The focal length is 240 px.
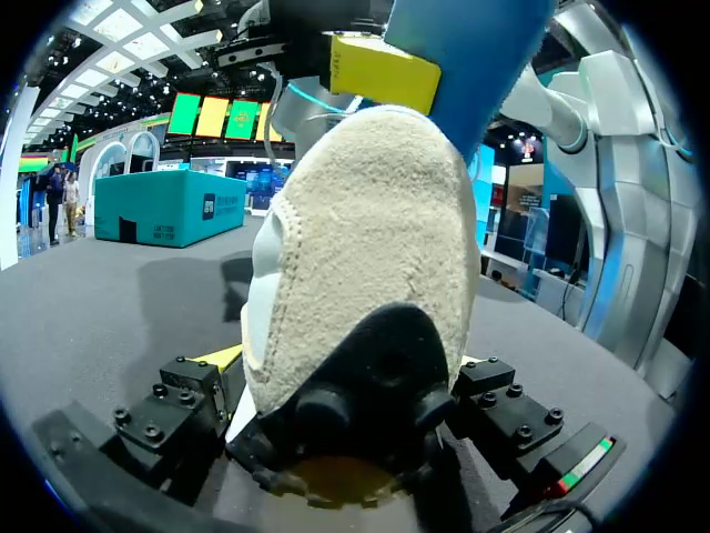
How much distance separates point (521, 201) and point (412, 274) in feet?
17.684

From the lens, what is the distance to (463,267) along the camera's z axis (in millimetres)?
56

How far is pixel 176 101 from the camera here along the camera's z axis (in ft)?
12.600

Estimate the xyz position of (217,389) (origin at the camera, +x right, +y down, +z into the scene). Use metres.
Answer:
(-0.049, 0.048, 0.071)

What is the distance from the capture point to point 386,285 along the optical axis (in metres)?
0.053

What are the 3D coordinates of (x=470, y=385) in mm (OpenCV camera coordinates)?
(44, 43, 66)

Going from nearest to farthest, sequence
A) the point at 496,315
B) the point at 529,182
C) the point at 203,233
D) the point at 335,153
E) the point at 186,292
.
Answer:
the point at 335,153
the point at 186,292
the point at 496,315
the point at 203,233
the point at 529,182

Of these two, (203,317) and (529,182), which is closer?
(203,317)

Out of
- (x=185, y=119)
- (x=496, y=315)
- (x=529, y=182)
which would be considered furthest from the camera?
(x=185, y=119)

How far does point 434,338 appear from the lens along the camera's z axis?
5.2 centimetres

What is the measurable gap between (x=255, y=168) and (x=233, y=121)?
1.463 metres

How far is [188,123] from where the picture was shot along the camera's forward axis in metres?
4.226

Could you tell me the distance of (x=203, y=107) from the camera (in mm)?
4217

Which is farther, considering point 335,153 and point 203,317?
point 203,317

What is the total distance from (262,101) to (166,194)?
624.2 cm

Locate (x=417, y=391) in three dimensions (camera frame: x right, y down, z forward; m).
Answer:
(0.018, 0.032, 0.052)

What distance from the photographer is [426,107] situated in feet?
0.203

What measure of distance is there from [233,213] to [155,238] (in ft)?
0.911

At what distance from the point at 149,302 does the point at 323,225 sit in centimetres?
21.2

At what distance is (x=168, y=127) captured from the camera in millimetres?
4041

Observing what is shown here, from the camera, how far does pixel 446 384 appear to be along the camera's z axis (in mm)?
53

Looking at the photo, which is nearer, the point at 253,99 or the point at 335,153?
the point at 335,153

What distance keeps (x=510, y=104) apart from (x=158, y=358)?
0.621 meters
